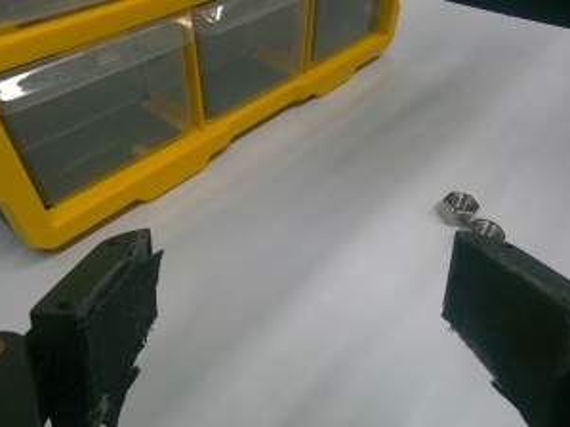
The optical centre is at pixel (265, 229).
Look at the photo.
(1) I need the 3D location of the hex nut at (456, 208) in the camera's coordinate frame (x right, y down, z forward). What is it in m?
Solution: (0.125, -0.013, 0.269)
